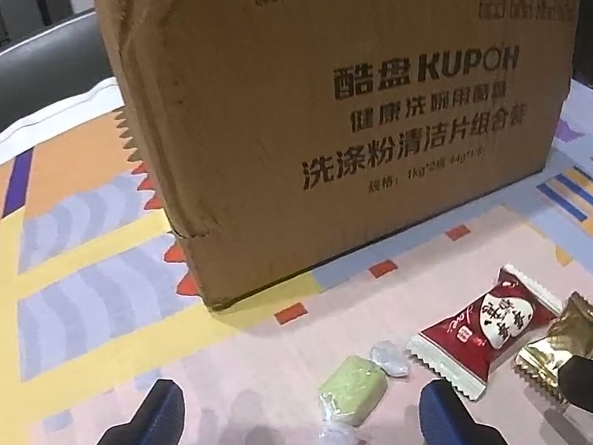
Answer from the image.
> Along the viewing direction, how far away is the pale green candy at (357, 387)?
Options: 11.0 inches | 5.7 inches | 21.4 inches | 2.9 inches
5.7 inches
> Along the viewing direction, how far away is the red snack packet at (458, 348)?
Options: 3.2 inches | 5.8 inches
5.8 inches
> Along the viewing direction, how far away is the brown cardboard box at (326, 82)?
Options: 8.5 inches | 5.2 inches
5.2 inches
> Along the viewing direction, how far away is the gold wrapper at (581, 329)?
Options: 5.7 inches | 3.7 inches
5.7 inches
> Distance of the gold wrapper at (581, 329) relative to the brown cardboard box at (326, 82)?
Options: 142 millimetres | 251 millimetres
142 millimetres
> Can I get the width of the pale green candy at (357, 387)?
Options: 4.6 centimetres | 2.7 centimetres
2.7 centimetres
